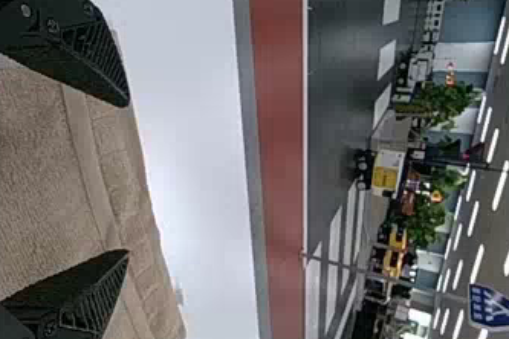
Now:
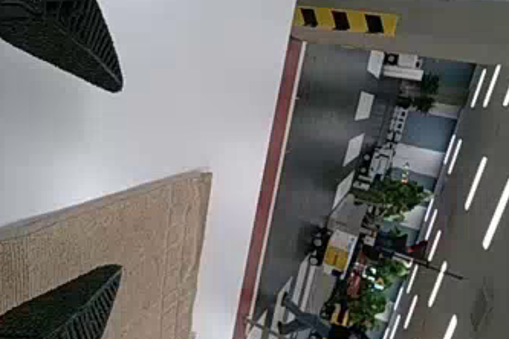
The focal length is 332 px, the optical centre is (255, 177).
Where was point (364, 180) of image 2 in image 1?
[404, 92]
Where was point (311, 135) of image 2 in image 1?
[334, 52]
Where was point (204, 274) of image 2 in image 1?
[169, 207]
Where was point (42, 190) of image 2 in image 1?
out of view
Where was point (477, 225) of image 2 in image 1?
out of view
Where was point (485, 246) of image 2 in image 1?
out of view
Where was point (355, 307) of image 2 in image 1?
[413, 224]
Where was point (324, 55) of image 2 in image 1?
out of view
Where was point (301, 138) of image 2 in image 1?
[324, 55]
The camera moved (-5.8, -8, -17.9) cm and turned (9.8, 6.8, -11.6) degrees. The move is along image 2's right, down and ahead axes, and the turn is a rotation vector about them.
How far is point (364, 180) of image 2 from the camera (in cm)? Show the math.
Same point in image 1: (404, 92)
Lens distortion: small
Corrected for the turn = (404, 92) rotated by (-9.8, -6.8, 11.6) degrees = (364, 178)
Shift in y = 178 - 180 = -2 px, too small to triangulate
Depth ≈ 923.5 cm
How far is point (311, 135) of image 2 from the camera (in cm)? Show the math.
Same point in image 1: (334, 52)
Lens distortion: small
Corrected for the turn = (334, 52) rotated by (-9.8, -6.8, 11.6) degrees = (307, 128)
Shift in y = 128 - 135 = -7 px, too small to triangulate
Depth ≈ 390.5 cm
